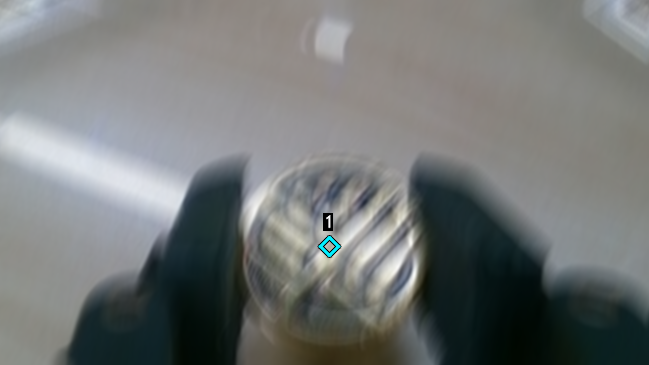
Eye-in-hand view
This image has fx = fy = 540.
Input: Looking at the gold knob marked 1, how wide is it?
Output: 1.1 in
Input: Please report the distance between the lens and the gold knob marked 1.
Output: 3.3 in
